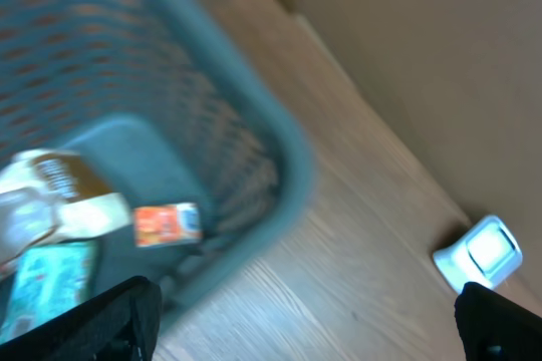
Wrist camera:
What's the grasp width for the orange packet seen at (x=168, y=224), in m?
0.051 metres

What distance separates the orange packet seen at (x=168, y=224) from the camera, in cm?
42.1 centimetres

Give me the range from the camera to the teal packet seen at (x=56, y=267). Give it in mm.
366 millimetres

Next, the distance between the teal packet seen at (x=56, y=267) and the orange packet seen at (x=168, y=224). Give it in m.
0.125 metres

